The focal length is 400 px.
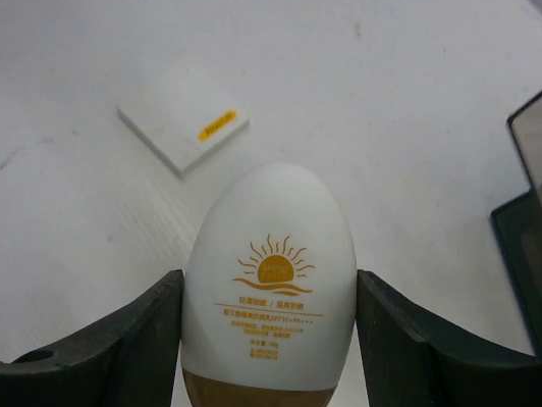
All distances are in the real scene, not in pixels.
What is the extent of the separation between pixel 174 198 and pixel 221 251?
190 millimetres

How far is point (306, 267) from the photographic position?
0.416 ft

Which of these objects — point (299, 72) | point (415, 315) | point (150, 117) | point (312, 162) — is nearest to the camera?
point (415, 315)

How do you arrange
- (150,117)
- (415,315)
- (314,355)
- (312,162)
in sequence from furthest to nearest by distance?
(312,162), (150,117), (314,355), (415,315)

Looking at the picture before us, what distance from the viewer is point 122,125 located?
32.4cm

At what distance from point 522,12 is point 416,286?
1.239 feet

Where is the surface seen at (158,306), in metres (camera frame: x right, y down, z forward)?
(-0.031, 0.028, 0.109)

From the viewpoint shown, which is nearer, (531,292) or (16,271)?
(16,271)

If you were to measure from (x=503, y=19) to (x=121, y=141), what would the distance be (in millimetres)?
446

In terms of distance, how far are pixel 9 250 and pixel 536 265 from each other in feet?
1.310

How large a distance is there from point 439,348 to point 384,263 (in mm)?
260

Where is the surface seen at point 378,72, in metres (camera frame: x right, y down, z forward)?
(0.106, -0.129, 0.398)

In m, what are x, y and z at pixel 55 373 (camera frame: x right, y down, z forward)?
(-0.032, 0.025, 0.059)

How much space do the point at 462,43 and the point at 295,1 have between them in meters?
0.187

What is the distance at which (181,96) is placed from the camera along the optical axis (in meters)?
0.333

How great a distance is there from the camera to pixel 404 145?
14.66 inches

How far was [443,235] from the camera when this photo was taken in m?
0.346

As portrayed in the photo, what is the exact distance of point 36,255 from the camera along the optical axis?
10.83 inches

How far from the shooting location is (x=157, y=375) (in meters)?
0.107

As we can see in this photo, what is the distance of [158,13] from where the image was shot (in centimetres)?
37.2

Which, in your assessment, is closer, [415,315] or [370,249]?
[415,315]

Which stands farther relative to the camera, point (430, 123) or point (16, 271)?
point (430, 123)

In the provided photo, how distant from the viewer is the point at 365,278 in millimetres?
129
